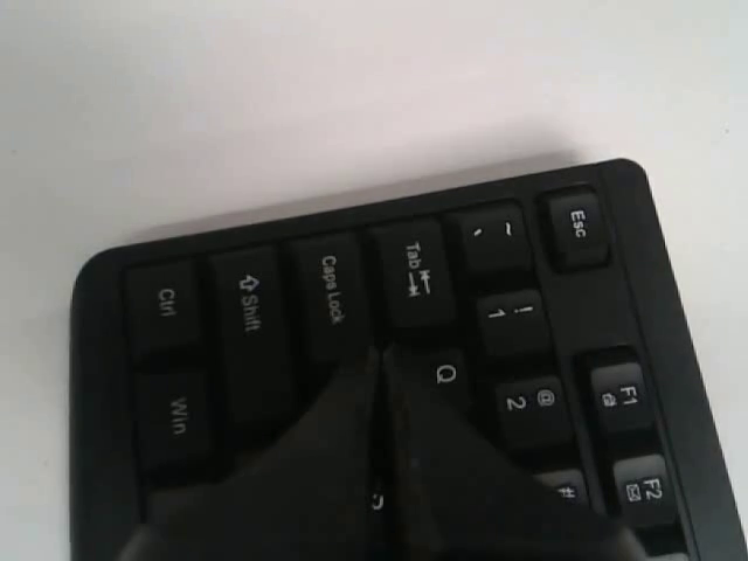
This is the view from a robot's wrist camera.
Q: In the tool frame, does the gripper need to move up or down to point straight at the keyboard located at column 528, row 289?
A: It's up in the gripper's frame.
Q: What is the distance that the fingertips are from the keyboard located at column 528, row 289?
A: I estimate 0.043 meters.
